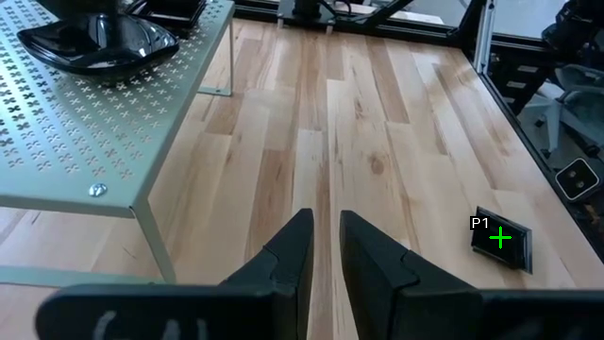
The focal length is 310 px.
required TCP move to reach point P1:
0.213 metres to the right, 0.132 metres down, 0.204 metres forward
